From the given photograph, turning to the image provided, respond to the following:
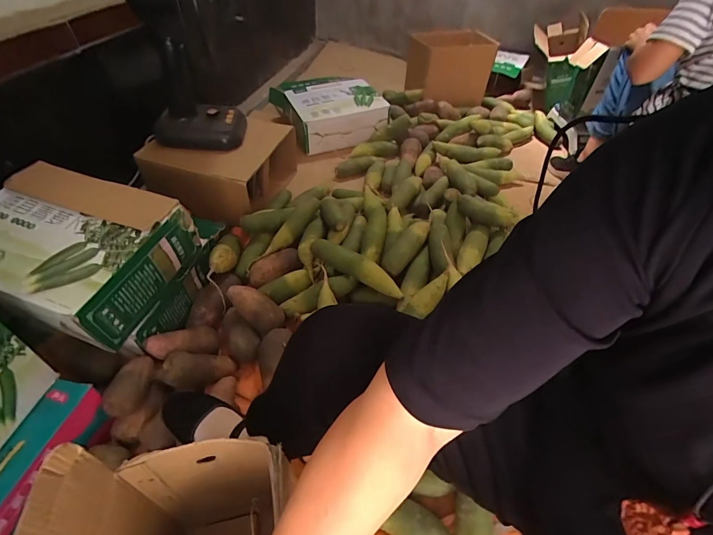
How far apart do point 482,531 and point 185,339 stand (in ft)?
2.074

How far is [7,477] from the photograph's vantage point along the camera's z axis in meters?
0.527

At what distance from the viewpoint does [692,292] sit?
0.169m

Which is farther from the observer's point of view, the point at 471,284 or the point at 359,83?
the point at 359,83

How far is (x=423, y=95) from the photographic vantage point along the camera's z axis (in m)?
1.668

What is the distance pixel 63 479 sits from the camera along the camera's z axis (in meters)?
0.261

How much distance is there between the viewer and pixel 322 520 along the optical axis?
0.764 feet

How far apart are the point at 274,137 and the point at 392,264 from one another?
64.4 centimetres

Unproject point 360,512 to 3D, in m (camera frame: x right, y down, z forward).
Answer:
(0.003, 0.155, 0.231)

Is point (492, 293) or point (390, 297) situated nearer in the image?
point (492, 293)

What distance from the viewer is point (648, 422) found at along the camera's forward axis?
21.7 centimetres

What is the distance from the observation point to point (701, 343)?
17.6cm

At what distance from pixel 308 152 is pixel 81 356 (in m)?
1.031

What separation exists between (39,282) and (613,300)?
2.538 feet

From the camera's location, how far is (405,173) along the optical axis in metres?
1.290

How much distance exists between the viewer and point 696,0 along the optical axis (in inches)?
33.90

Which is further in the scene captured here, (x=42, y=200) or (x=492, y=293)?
(x=42, y=200)

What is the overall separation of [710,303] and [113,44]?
54.98 inches

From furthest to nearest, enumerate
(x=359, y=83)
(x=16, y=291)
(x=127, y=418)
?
(x=359, y=83), (x=127, y=418), (x=16, y=291)

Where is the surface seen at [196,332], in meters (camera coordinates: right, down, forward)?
(-0.342, 0.139, 0.782)

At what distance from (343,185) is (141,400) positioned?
0.910 metres

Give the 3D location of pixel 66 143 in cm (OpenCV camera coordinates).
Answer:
(-88.5, -38.1, 111.6)

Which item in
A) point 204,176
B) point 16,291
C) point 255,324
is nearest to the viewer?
point 16,291
